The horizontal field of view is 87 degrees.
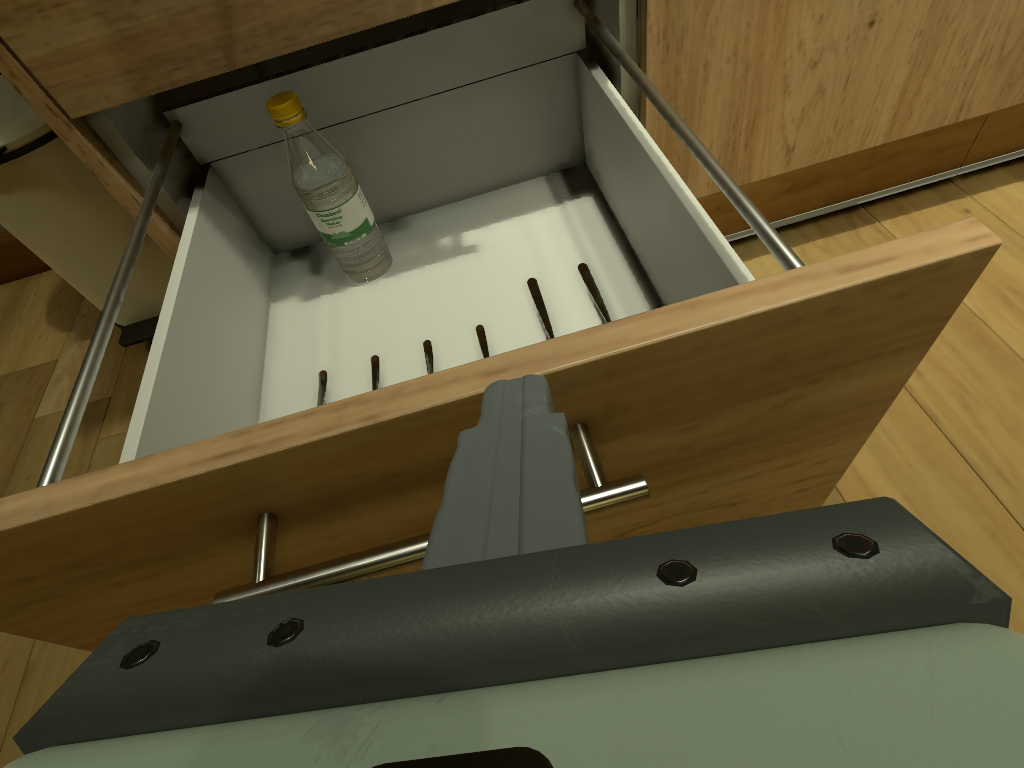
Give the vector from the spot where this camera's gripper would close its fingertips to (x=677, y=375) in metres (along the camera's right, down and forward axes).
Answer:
(0.072, -0.013, 0.060)

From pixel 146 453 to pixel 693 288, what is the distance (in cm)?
45.1

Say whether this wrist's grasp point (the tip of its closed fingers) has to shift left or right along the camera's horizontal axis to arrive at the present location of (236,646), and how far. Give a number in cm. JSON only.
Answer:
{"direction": "left", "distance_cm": 3.9}

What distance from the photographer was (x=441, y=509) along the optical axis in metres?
0.111

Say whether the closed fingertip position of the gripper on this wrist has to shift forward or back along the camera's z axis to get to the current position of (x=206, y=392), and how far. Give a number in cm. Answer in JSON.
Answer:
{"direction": "forward", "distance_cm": 30.8}

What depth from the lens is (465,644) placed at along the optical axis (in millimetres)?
62

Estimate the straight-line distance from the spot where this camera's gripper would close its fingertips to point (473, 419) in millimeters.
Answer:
58

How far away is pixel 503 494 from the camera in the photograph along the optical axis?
0.112 meters

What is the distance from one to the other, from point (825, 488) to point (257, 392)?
0.548 m

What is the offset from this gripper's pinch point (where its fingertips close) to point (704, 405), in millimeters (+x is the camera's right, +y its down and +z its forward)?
(94, 2, 86)

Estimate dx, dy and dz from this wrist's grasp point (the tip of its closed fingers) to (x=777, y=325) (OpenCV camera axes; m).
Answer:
(0.111, -0.034, 0.046)

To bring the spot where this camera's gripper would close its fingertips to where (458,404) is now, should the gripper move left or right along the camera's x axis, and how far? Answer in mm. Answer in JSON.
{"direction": "left", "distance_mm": 26}

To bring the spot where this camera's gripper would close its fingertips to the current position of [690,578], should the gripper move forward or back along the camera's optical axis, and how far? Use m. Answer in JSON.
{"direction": "back", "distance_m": 0.122}

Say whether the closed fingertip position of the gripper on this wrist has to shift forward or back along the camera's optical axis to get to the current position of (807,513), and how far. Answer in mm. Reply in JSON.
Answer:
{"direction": "back", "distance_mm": 115}

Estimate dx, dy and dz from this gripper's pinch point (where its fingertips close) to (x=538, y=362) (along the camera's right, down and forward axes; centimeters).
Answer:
(0.8, -1.8, 4.2)

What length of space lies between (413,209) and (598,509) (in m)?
0.600

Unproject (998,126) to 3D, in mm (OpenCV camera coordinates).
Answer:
(713, -377, 788)

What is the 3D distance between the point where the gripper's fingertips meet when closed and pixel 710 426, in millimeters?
148

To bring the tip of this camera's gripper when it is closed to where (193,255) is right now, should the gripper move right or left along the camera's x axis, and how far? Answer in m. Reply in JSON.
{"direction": "left", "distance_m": 0.321}

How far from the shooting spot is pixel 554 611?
63 mm
